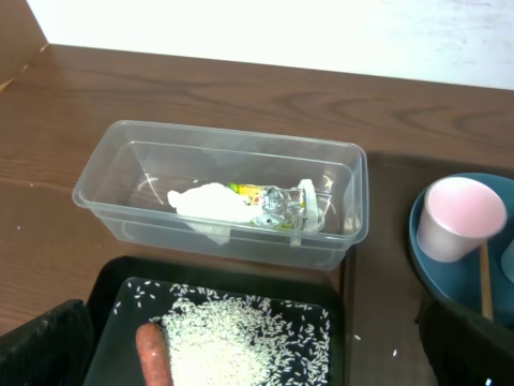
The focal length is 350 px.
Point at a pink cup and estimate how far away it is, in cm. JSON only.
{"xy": [463, 218], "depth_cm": 36.7}
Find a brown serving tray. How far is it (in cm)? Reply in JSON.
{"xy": [384, 293], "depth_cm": 40.1}
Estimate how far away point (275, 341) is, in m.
0.372
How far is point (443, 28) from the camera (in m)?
0.548
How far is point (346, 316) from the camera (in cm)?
38.0
